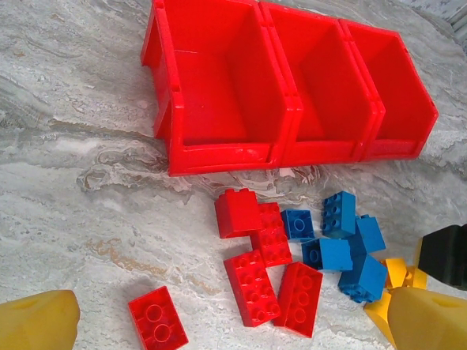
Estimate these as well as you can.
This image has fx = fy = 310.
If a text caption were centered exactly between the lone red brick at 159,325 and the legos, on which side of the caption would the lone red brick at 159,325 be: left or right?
left
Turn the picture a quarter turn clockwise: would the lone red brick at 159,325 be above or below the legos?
above
